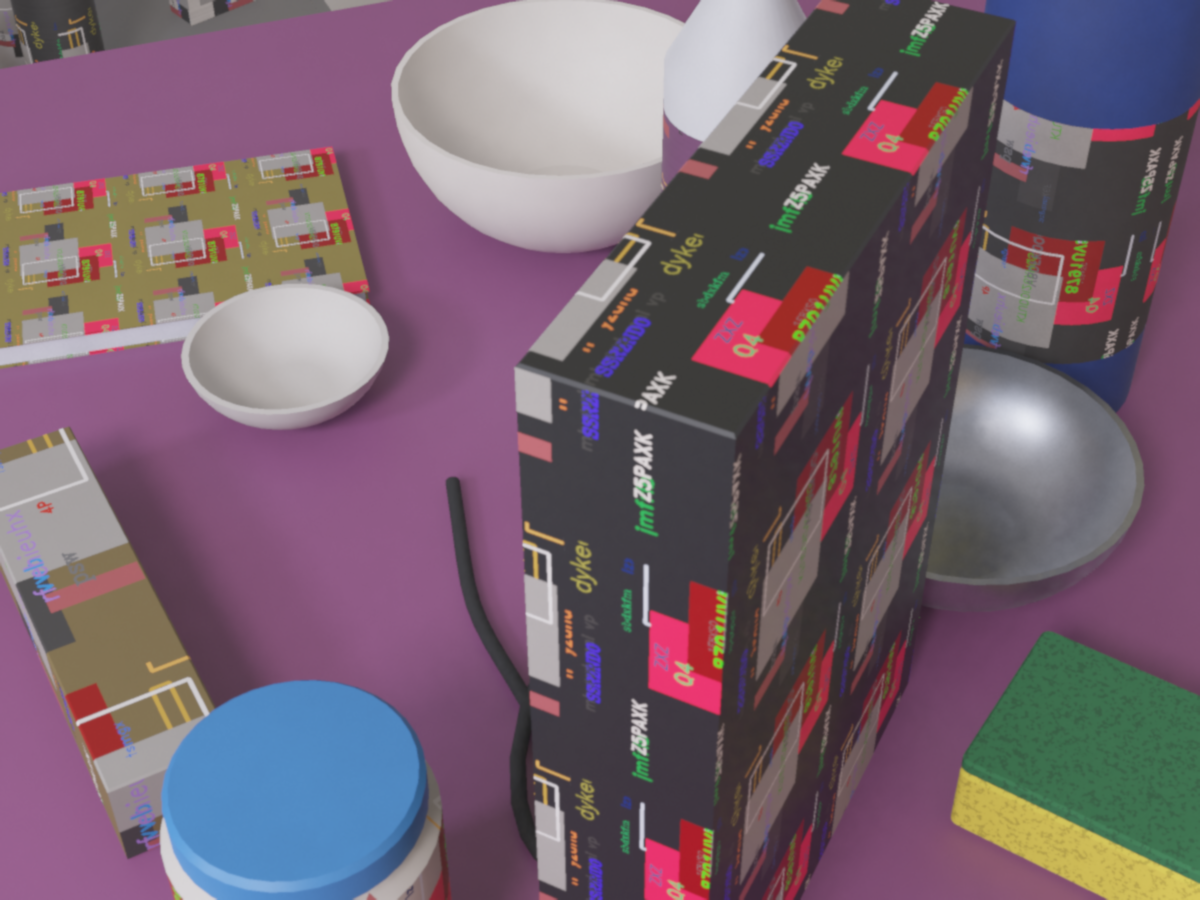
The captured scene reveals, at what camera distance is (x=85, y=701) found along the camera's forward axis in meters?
0.650

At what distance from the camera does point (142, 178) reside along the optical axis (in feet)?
3.063

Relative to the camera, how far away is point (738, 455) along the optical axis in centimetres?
39.4

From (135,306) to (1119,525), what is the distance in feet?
1.465

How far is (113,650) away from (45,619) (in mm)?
31

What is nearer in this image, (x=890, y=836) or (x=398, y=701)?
(x=890, y=836)

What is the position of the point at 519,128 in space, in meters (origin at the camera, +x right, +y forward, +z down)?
(-0.041, 0.959, -0.165)

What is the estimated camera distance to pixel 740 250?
1.430ft

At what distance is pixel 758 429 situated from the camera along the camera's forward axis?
1.320ft

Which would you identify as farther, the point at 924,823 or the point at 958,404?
the point at 958,404

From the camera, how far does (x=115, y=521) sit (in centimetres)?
71.5

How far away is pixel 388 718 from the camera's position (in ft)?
1.790

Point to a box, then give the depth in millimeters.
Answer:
[97, 630], 674 millimeters

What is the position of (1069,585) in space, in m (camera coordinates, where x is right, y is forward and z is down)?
(0.176, 0.700, 0.051)

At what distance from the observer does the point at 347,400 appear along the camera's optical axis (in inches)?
31.14

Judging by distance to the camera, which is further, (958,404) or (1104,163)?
(958,404)

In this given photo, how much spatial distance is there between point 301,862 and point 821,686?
0.523 ft

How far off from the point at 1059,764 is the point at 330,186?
47.8 cm
